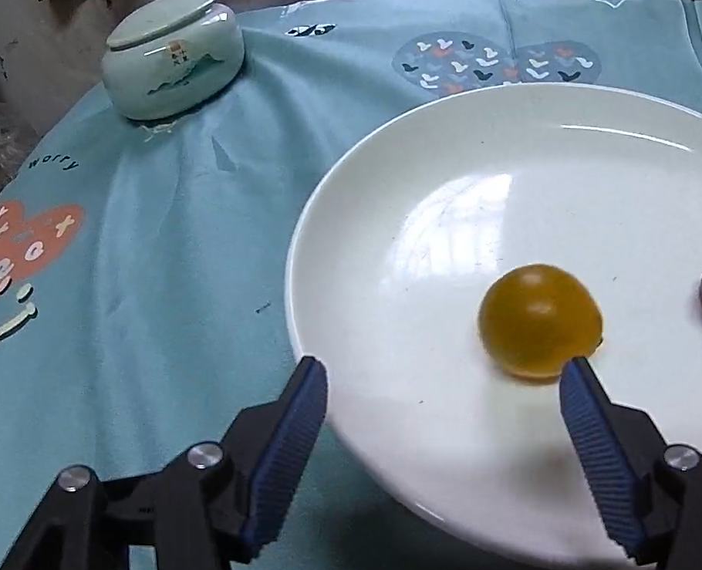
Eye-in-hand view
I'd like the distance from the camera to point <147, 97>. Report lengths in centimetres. ~35.1 cm
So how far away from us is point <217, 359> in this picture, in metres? ~0.203 m
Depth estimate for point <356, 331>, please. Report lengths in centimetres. ~18.4 cm
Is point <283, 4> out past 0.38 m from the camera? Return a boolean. true
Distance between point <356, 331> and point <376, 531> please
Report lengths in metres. ~0.076 m
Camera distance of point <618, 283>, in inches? ~7.1 in
